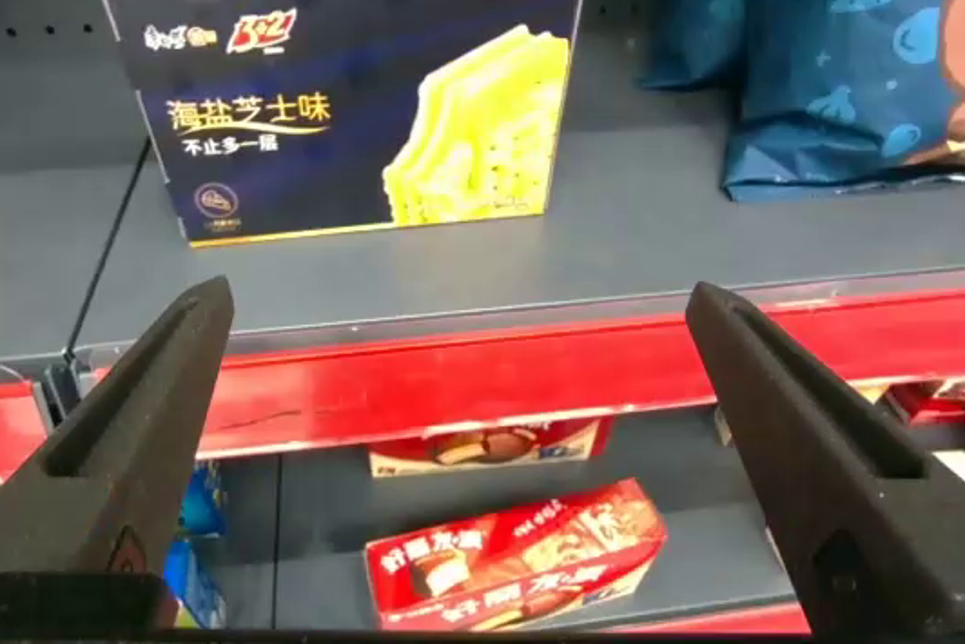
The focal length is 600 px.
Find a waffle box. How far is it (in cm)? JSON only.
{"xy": [354, 107], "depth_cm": 29.0}
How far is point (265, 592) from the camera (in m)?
0.672
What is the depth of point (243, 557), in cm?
69.4
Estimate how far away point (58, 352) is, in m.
0.262
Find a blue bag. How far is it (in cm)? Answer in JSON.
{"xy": [873, 93], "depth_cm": 31.9}
